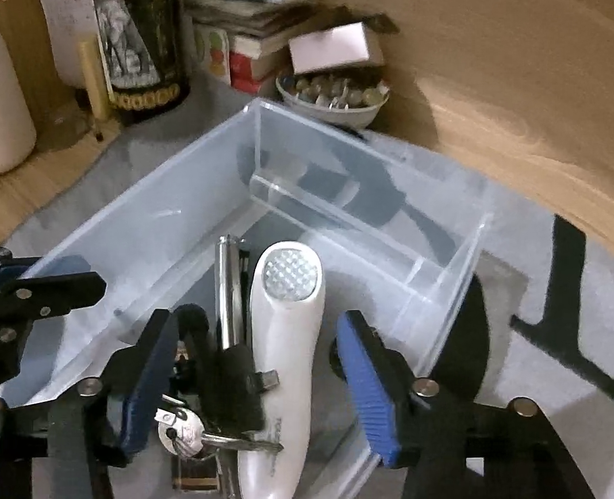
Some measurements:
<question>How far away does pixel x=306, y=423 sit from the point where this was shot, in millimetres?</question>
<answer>151 mm</answer>
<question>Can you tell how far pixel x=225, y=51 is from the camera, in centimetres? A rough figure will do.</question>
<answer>28 cm</answer>
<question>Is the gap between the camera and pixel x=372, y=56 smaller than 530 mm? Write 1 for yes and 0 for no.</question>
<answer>1</answer>
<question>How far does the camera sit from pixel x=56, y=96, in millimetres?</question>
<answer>333 mm</answer>
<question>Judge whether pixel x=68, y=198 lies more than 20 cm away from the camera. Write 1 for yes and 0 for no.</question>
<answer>1</answer>
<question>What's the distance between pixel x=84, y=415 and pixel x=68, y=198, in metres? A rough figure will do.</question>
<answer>0.25 m</answer>
